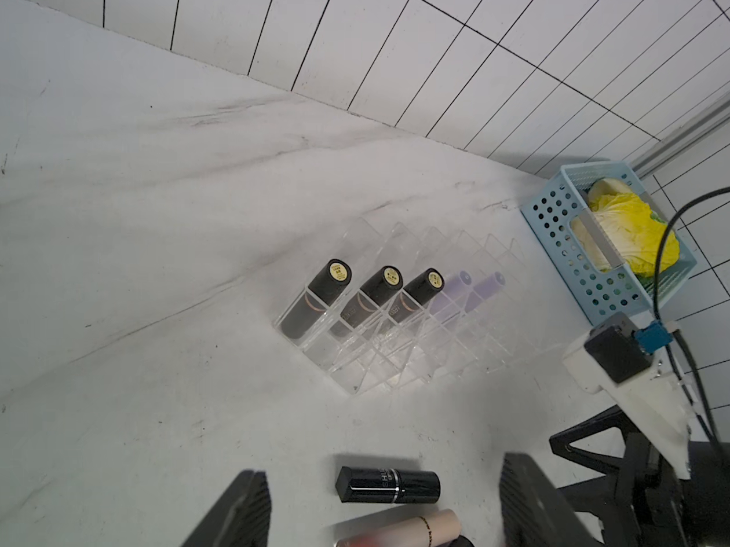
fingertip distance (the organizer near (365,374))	22.2 centimeters
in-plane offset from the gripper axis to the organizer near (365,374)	0.2 centimeters right, 13.1 centimeters down
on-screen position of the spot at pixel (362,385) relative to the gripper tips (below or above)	above
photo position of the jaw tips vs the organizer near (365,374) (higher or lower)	lower
